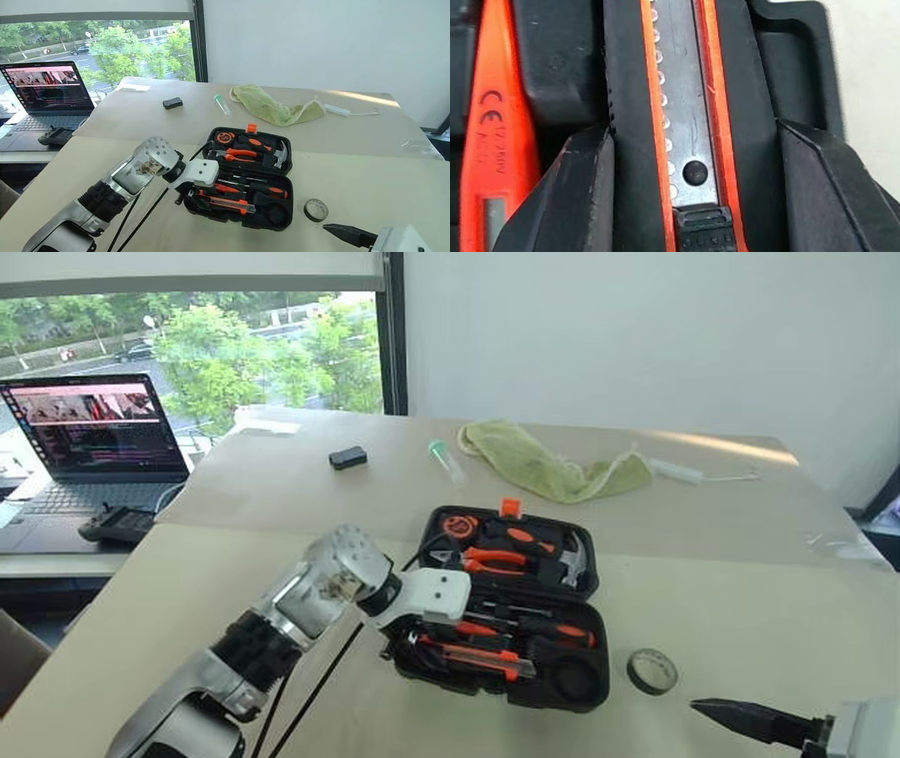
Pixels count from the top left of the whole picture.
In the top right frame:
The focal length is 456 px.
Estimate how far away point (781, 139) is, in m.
0.089
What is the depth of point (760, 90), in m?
0.091
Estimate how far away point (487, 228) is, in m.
0.097
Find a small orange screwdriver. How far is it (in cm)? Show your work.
Position in the image: (494, 129)
Edge pixels: (467, 126), (534, 133)
Apparent size = √((534 - 467)² + (133 - 126)²) = 67 px
Real size ≈ 1.5 cm
Distance from the camera = focal length · real size / apparent size = 456 · 1.5 / 67 = 10.2 cm
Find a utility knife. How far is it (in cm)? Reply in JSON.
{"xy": [688, 124], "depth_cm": 9.5}
